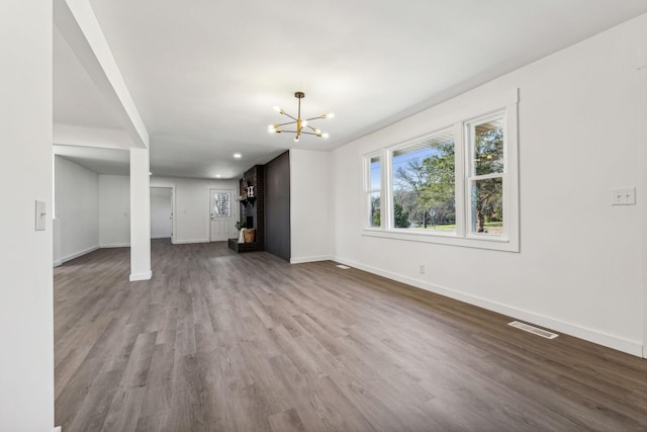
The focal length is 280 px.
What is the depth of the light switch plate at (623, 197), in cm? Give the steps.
Edges: (610, 196), (635, 196)
True size ~ 19.1 cm
Apparent size = 635 - 610 = 25 px
Depth = focal length * true size / apparent size = 280 * 19.1 / 25 = 213.9 cm
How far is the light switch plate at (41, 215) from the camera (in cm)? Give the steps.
Edges: (41, 200), (40, 231)
True size ~ 12.7 cm
Apparent size = sqrt((41 - 40)**2 + (231 - 200)**2) = 31 px
Depth = focal length * true size / apparent size = 280 * 12.7 / 31 = 114.7 cm
